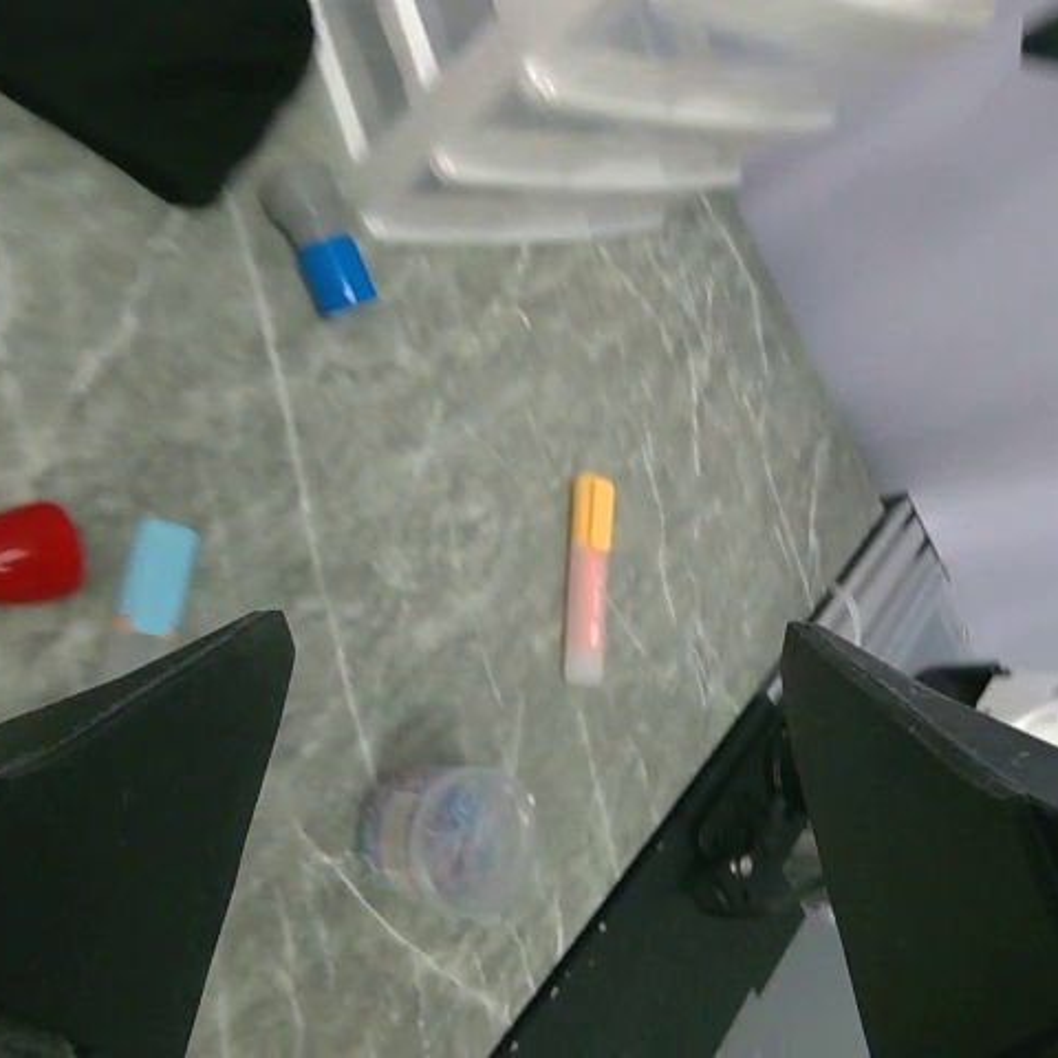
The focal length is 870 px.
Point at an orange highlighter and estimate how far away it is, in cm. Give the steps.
Location: (594, 494)
Endpoints: (582, 684), (595, 475)
Apparent size = √((595 - 582)² + (684 - 475)²) = 209 px
Physical size ≈ 11.5 cm
Depth = focal length × physical size / apparent size = 870 × 11.5 / 209 = 47.9 cm
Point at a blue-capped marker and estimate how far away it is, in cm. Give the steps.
Location: (303, 203)
Endpoints: (289, 166), (345, 312)
Apparent size = √((345 - 289)² + (312 - 166)²) = 156 px
Physical size ≈ 6.8 cm
Depth = focal length × physical size / apparent size = 870 × 6.8 / 156 = 37.9 cm
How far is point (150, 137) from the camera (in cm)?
34.8
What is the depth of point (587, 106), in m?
0.35
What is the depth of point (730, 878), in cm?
50.4
